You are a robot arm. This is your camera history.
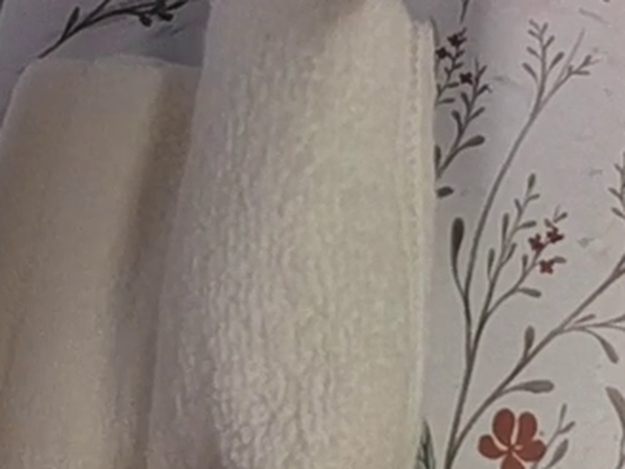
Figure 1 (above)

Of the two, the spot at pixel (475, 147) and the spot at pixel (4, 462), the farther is the spot at pixel (475, 147).
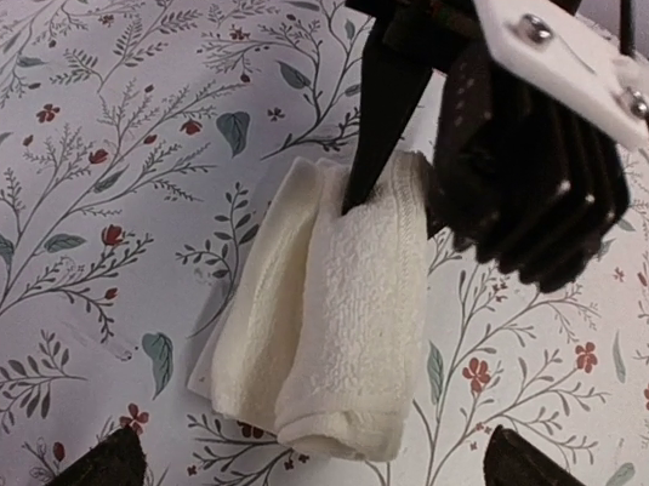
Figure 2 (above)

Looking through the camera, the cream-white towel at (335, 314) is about 0.13 metres away.
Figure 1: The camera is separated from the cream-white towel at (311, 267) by 0.09 metres.
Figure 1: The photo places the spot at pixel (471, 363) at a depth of 0.14 metres.
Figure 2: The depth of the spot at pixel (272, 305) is 0.17 metres.
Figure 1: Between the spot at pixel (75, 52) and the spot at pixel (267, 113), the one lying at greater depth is the spot at pixel (75, 52).
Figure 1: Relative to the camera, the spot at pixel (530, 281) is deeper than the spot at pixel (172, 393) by 0.05 metres.
